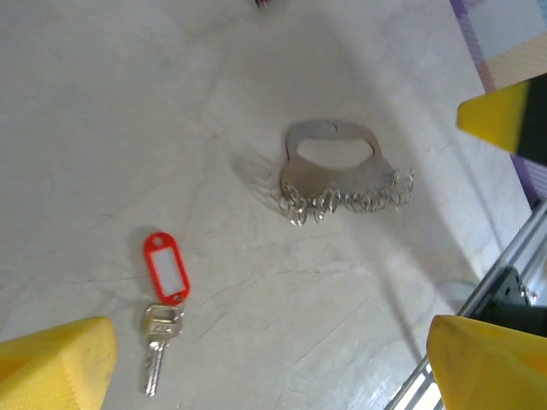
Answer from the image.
1. Give me the range from the camera to the red tag at pixel (166, 267). Use centimetres.
22.1
2. what depth is the spot at (305, 69) at
Use centimetres.
32.4
3. How much more depth does the spot at (450, 116) have than the keys at pixel (164, 300)? Use centimetres.
24.5
4. How far off is the spot at (410, 369) from whoever took this picture? Use centimetres.
33.5
5. Depth ordering question: the spot at (335, 337) in front of the spot at (114, 89) relative to the camera?
No
6. What's the depth to the spot at (87, 165)? Use centimetres.
20.6
7. Along the viewing direction, how far away is the spot at (38, 102)? Use centimetres.
19.7
